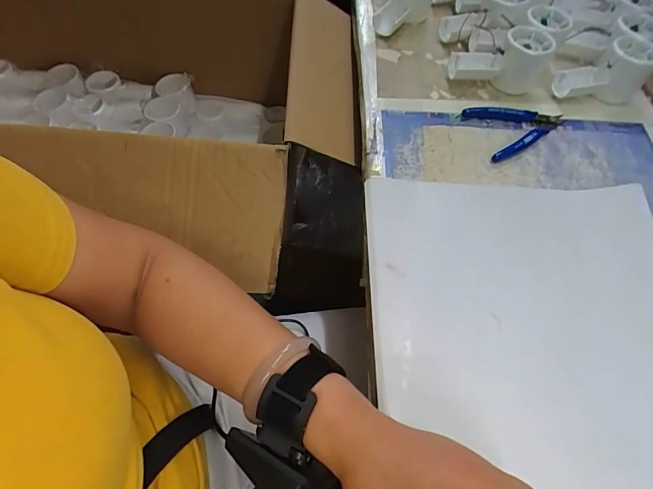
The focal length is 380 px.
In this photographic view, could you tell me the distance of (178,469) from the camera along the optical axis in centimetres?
30.2

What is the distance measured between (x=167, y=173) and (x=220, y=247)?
9.0 cm

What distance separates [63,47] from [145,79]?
167 millimetres

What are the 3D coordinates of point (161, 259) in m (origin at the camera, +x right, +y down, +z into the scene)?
(-0.126, 0.011, 0.288)

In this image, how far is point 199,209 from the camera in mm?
384

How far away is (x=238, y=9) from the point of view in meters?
0.314

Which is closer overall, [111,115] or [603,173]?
[603,173]

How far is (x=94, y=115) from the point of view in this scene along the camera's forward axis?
61.9cm

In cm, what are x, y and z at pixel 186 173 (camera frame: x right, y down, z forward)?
(-14.2, -7.2, 38.4)

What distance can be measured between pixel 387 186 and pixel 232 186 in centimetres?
16.0

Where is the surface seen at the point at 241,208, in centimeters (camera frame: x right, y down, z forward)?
(-9.0, -3.8, 39.8)

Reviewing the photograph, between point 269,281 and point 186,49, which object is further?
point 186,49

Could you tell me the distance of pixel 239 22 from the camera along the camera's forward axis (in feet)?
1.149

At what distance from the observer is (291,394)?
241mm

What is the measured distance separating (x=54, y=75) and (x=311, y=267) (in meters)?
0.583

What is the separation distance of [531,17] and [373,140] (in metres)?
0.278

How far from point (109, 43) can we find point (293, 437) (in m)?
0.724

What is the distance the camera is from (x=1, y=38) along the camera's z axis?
0.694 metres

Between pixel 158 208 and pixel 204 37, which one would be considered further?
pixel 204 37

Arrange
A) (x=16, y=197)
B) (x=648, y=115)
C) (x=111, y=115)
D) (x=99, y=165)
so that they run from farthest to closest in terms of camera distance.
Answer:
(x=111, y=115) → (x=648, y=115) → (x=99, y=165) → (x=16, y=197)

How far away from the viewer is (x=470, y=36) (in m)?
0.507

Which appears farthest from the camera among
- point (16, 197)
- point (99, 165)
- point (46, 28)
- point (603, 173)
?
point (46, 28)

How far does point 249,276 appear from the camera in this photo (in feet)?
1.295
